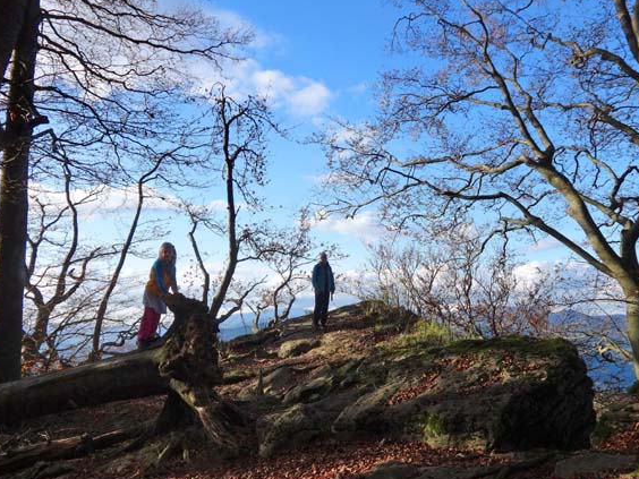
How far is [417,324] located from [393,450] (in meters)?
7.65

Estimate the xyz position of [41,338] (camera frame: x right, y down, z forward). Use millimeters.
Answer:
(-6943, 2463, 13516)

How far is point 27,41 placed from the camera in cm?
719

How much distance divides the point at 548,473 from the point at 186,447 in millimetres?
4252

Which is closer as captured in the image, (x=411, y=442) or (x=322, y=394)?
(x=411, y=442)

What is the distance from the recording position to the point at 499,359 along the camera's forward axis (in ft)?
19.1

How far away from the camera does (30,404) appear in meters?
7.46

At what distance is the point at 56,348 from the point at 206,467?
9.27m

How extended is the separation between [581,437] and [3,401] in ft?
24.3

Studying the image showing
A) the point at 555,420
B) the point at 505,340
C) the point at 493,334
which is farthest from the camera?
the point at 493,334

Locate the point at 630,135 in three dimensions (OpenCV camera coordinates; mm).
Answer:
(6814, -2282, 11092)

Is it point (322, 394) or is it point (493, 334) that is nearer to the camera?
point (322, 394)

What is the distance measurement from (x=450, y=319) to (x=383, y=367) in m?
5.73

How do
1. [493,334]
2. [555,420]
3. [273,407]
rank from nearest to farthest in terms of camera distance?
[555,420]
[273,407]
[493,334]

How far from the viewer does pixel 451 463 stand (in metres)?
4.52

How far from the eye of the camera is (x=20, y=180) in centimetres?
698

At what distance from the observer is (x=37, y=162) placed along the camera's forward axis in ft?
17.4

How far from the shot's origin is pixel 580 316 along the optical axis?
1201 centimetres

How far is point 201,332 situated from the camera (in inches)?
263

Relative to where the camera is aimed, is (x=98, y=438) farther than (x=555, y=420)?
Yes

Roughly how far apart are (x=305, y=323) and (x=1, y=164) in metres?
12.7

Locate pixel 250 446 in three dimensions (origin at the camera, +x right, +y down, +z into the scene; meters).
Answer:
(-0.78, 2.39, 6.13)

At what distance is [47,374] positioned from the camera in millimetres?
7633
